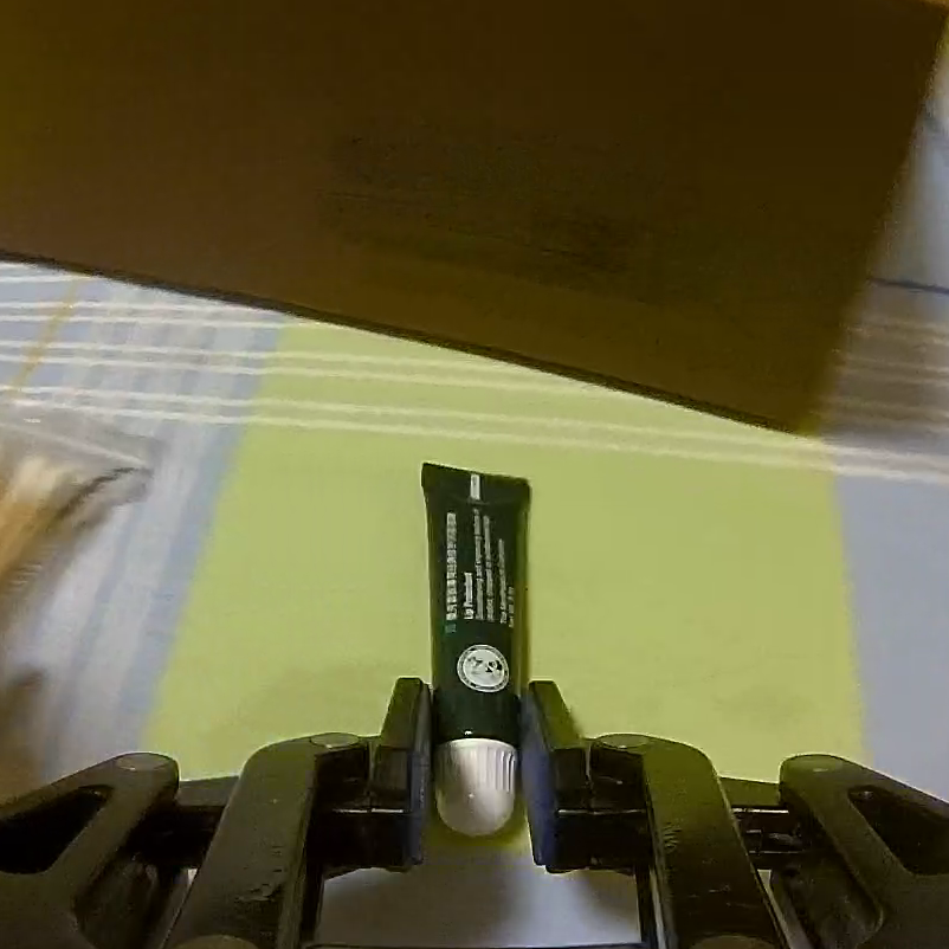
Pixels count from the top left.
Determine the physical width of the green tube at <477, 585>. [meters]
Around 0.018 meters across.

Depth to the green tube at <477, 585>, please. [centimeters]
17.7 centimeters or so.

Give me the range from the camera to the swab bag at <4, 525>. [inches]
It's about 7.0 inches away.

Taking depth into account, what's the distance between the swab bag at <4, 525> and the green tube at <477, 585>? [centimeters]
~10.7 centimeters

